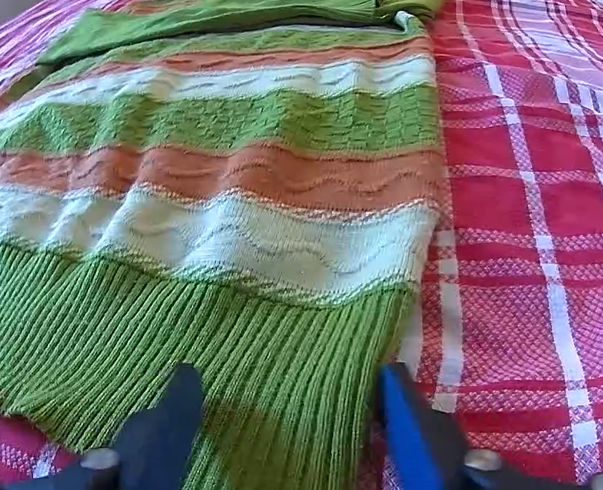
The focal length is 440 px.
distance camera to the spot at pixel 526,468 - 9.8 cm
the spot at pixel 526,468 to the spot at pixel 324,296 dist - 8.8 cm
the spot at pixel 308,133 camera depth - 20.6 cm
est. distance the spot at pixel 308,133 to the spot at pixel 197,165 - 5.5 cm
relative depth the spot at pixel 515,150 wrt the spot at pixel 324,296 - 3.9 cm
